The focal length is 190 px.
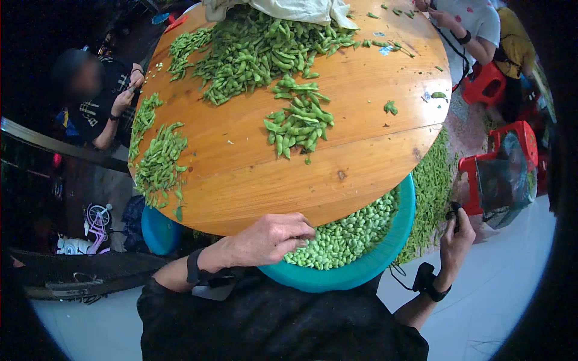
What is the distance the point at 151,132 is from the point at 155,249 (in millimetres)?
1065

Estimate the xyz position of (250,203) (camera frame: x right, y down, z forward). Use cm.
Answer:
(-5.4, 6.4, 34.6)

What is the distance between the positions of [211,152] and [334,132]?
26.4 centimetres

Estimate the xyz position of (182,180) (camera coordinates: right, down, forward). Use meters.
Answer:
(-0.232, 0.025, 0.399)

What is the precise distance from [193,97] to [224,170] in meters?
0.254

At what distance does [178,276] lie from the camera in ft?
0.764

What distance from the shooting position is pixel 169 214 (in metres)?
0.393

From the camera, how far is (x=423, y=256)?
807 mm

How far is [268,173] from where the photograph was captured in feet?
1.139

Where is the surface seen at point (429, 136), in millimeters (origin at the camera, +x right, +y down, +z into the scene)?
(301, -67, 274)

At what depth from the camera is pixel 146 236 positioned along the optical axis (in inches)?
41.62

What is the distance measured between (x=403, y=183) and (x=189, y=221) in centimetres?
49.3

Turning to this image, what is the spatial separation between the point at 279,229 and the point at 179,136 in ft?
1.193

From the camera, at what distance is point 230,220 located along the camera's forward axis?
350 millimetres

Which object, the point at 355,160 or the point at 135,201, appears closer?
the point at 355,160

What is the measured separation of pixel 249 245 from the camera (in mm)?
235

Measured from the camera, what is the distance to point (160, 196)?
41.1cm

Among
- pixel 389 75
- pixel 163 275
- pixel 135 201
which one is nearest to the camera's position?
pixel 163 275

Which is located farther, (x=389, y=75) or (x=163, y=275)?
(x=389, y=75)

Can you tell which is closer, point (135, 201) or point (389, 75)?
point (389, 75)

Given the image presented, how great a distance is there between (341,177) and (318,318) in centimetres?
23.9

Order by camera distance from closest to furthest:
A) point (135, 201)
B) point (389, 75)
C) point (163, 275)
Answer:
1. point (163, 275)
2. point (389, 75)
3. point (135, 201)

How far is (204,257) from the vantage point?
0.243 meters
